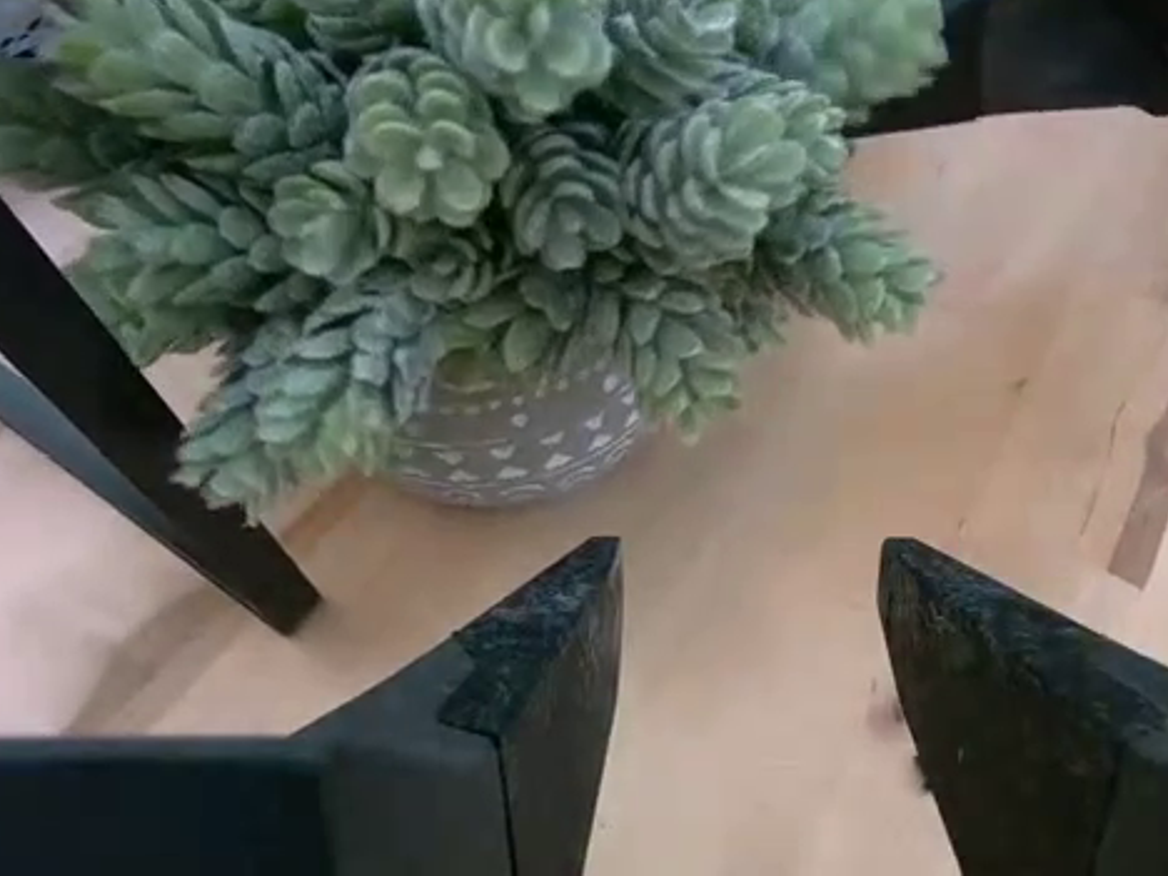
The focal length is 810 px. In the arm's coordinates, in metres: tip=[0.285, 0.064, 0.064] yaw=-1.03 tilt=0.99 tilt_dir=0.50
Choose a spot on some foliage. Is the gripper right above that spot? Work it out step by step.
Foliage: pixel (420, 178)
Where the gripper would land: (712, 733)
Gap right in the picture ≈ -0.044 m
Gap up in the picture ≈ 0.028 m
Picture right, in the arm's axes = (cos(yaw), sin(yaw)) = (cos(-1.03), sin(-1.03)) = (0.515, -0.857)
Picture up, in the arm's axes = (-sin(yaw), cos(yaw)) = (0.857, 0.515)
Move = gap right × picture right + gap up × picture up = -0.044 × (0.515, -0.857) + 0.028 × (0.857, 0.515) = (0.001, 0.052) m
Target = tip + move = (0.285, 0.064) + (0.001, 0.052) = (0.286, 0.116) m
Length of the move = √(0.001² + 0.052²) = 0.052 m
Lined up (within 0.02 m)? 0.052 ≥ 0.02, so no
